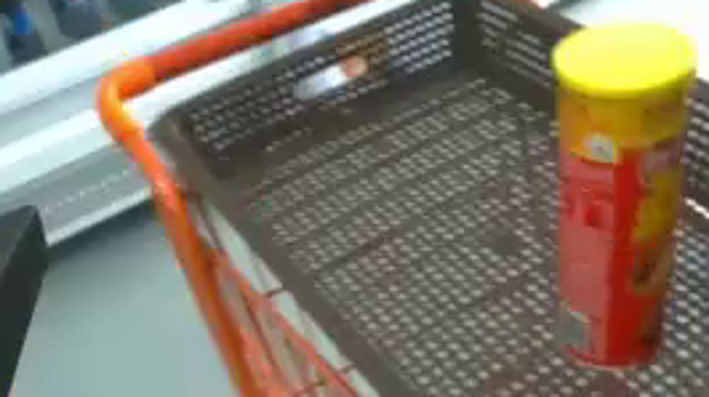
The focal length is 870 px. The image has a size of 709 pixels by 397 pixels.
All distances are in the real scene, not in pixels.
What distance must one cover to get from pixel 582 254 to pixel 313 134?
1.038 feet

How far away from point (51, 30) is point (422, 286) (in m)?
1.339

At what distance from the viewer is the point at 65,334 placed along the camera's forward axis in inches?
75.89

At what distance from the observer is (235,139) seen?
781mm

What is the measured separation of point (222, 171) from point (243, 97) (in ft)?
0.217

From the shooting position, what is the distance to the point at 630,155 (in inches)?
18.54

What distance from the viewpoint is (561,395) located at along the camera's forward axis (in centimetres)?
54.1

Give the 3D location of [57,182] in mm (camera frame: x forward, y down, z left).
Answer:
(1866, -33, 637)

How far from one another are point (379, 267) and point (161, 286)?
140.6 centimetres

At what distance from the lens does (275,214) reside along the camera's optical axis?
712 mm

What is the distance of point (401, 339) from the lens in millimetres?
603

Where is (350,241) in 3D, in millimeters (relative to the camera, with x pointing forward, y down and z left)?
(680, 34, 4)

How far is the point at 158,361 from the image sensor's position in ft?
6.057

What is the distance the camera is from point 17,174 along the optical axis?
1.731 m

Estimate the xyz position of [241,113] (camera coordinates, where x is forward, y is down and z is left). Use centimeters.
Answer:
(77.7, -7.3, 10.0)

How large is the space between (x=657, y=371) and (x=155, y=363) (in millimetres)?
1453

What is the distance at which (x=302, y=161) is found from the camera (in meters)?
0.754

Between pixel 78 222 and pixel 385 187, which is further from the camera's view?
pixel 78 222

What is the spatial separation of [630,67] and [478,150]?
274mm
